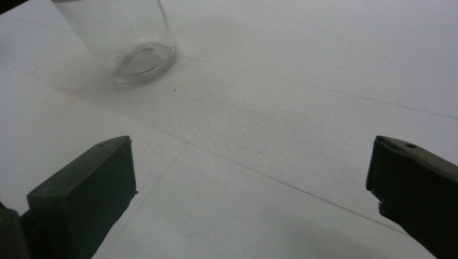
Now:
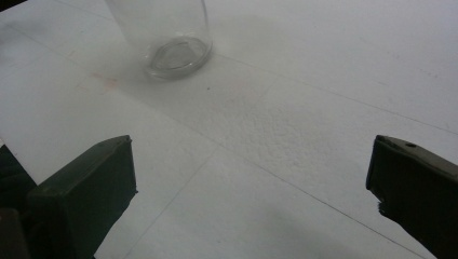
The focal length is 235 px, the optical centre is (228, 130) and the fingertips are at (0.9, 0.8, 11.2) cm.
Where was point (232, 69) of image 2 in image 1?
[197, 69]
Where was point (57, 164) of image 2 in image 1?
[24, 181]
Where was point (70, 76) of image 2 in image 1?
[35, 92]
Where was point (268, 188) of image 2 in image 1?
[236, 178]
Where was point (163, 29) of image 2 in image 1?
[124, 36]
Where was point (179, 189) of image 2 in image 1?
[150, 189]
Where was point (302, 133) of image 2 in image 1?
[267, 122]
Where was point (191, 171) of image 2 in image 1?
[161, 170]
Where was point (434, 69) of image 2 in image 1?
[384, 51]
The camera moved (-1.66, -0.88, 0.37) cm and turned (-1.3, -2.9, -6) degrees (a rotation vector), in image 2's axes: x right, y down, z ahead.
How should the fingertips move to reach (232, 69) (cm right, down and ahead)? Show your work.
In image 1: (197, 69)
Lens distortion: small
Corrected for the turn = (197, 69) rotated by (1.3, 2.9, 6) degrees = (216, 61)
Disparity in x = 216 - 232 = -16 px
Pixels from centre = 216 - 228 = -12 px
Depth = (focal length × move right - pixels from centre × move ahead) / disparity = (235 × (-1.66) - (-12) × 0.37) / (-16) = (-390.1 - (-4.44)) / (-16) = -385.66 / (-16) = 24.1 cm
Right of the camera = (x - centre x) × depth / focal length = (232 - 228) × 24.1 / 235 = 0.4 cm
Down from the camera = (y - centre y) × depth / focal length = (69 - 130) × 24.1 / 235 = -6.3 cm
Offset = (right, down, depth) - fingertips = (0.4, -6.3, 24.1) - (0.9, 0.8, 11.2) = (-0.5, -7.1, 12.9) cm
Between the fingers? no
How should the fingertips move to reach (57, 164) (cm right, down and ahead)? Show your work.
In image 1: (24, 181)
Lens distortion: small
Corrected for the turn = (24, 181) rotated by (1.3, 2.9, 6) degrees = (41, 153)
Disparity in x = 41 - 57 = -16 px
Pixels from centre = 41 - 228 = -187 px
Depth = (focal length × move right - pixels from centre × move ahead) / disparity = (235 × (-1.66) - (-187) × 0.37) / (-16) = (-390.1 - (-69.19)) / (-16) = -320.91 / (-16) = 20.1 cm
Right of the camera = (x - centre x) × depth / focal length = (57 - 228) × 20.1 / 235 = -14.6 cm
Down from the camera = (y - centre y) × depth / focal length = (164 - 130) × 20.1 / 235 = 2.9 cm
Offset = (right, down, depth) - fingertips = (-14.6, 2.9, 20.1) - (0.9, 0.8, 11.2) = (-15.5, 2.1, 8.9) cm
Between the fingers? no
